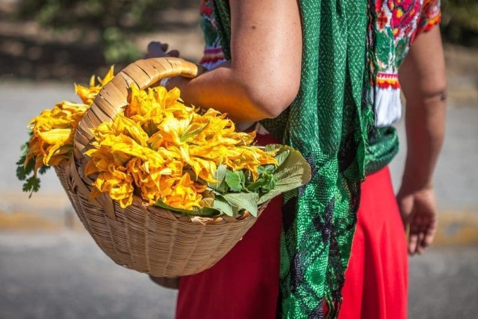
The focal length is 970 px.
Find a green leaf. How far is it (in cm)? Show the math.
Position in the image: (190, 212)
Edges: (154, 205), (220, 214)
Span in the image = √((220 - 154)² + (214 - 205)²) = 67 px
Real span ≈ 12.5 cm
Distance from the camera = focal length · real span / span in the image = 970 · 12.5 / 67 = 181.0 cm
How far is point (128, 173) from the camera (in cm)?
177.3
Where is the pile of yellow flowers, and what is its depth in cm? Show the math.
Position in the image: (167, 150)
Edges: (86, 154), (273, 152)
Span in the image = √((273 - 86)² + (154 - 152)²) = 187 px
Real span ≈ 34.6 cm
Distance from the camera = focal length · real span / span in the image = 970 · 34.6 / 187 = 179.5 cm
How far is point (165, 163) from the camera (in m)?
1.764
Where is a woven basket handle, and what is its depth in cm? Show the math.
Position in the image: (121, 88)
Edges: (74, 135), (181, 58)
Span in the image = √((181 - 74)² + (135 - 58)²) = 132 px
Real span ≈ 25.4 cm
Distance from the camera = focal length · real span / span in the image = 970 · 25.4 / 132 = 186.7 cm
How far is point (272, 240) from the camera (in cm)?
212.3
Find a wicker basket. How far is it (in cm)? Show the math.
Position in the image: (143, 220)
Edges: (104, 88), (175, 276)
Span in the image = √((175 - 104)² + (276 - 88)²) = 201 px
Real span ≈ 39.3 cm
Distance from the camera = focal length · real span / span in the image = 970 · 39.3 / 201 = 189.7 cm
